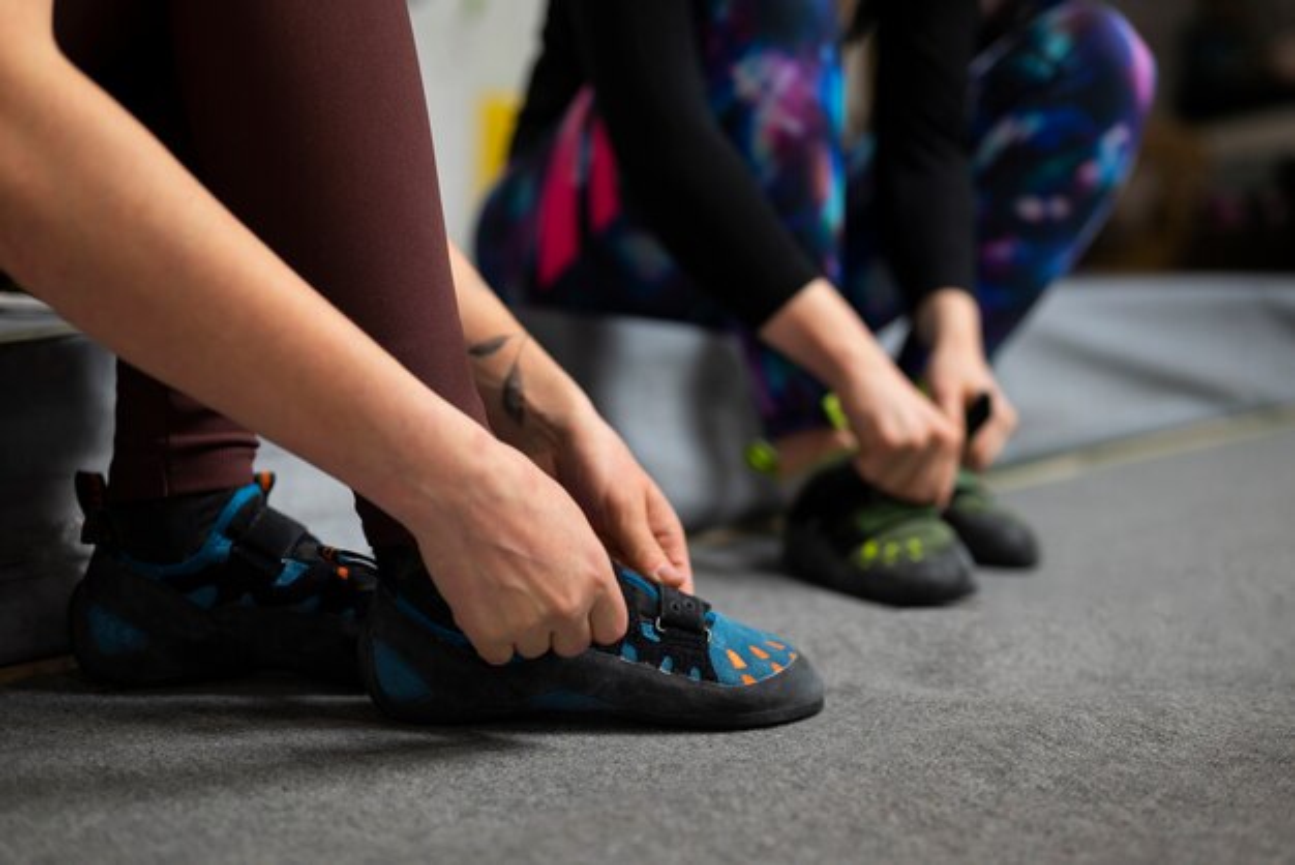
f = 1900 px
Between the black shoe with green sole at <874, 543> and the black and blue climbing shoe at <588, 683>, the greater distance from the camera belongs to the black shoe with green sole.
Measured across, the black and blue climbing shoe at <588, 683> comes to 75 mm.
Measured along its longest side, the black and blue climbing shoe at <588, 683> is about 239 mm.
